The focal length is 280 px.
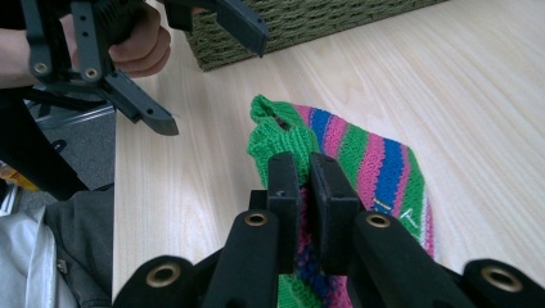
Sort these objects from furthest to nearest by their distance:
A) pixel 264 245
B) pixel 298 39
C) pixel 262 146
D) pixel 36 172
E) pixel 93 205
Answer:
pixel 36 172 → pixel 93 205 → pixel 298 39 → pixel 262 146 → pixel 264 245

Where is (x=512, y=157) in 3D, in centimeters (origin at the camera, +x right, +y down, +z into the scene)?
(19.4, 0.3, 22.4)

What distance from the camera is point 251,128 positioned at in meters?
0.28

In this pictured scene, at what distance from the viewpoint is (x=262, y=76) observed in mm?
313

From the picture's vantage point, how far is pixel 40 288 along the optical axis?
30.0 cm

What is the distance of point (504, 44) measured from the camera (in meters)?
0.29

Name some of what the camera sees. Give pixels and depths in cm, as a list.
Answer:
- knit (378, 171): 20.2 cm

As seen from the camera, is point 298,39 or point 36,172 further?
point 36,172

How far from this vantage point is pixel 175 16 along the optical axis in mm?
194

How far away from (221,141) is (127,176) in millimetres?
96

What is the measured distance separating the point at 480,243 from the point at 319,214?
0.18 meters

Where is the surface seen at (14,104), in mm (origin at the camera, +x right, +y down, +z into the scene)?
(-352, -67, 379)

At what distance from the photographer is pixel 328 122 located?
0.23 meters

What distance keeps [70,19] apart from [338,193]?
18.4cm

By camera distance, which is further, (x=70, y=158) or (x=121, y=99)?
(x=70, y=158)

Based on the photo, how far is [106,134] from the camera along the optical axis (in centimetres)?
121.8

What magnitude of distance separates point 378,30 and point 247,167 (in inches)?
8.89

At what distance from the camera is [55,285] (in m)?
0.31
